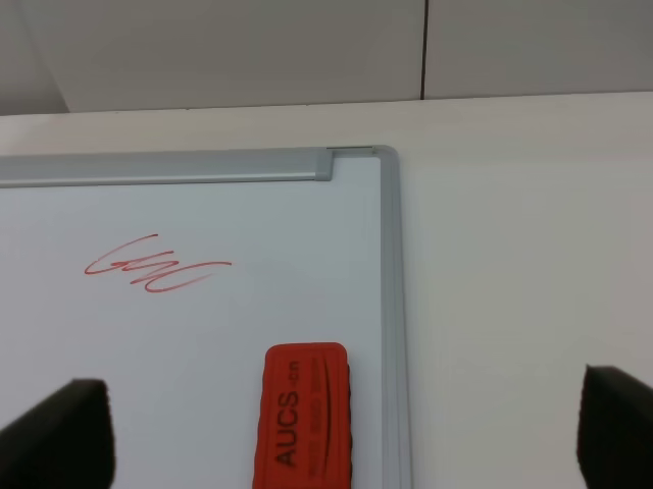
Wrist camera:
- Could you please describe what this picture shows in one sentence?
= A grey-framed whiteboard with a red scribble and a red eraser marked "AUCS" on it lies on a pale surface, with two dark, blurry gripper fingers at the lower edges of the view.
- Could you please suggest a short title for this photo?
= Red eraser on a whiteboard
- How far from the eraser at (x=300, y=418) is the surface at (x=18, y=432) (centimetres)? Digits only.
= 29.2
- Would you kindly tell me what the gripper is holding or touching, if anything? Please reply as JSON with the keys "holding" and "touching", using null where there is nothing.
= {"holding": null, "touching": null}
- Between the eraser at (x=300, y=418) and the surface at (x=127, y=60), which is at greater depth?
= surface at (x=127, y=60)
